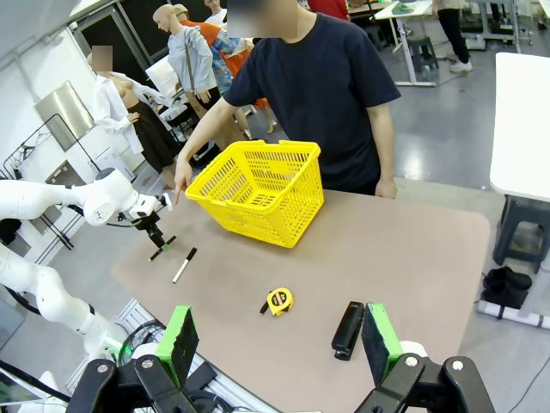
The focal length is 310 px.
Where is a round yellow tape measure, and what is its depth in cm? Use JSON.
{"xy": [279, 301], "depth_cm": 70.4}
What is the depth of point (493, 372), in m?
1.040
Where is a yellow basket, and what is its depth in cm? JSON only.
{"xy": [260, 189], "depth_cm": 106.0}
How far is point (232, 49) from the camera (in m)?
2.324
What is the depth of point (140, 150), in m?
2.271
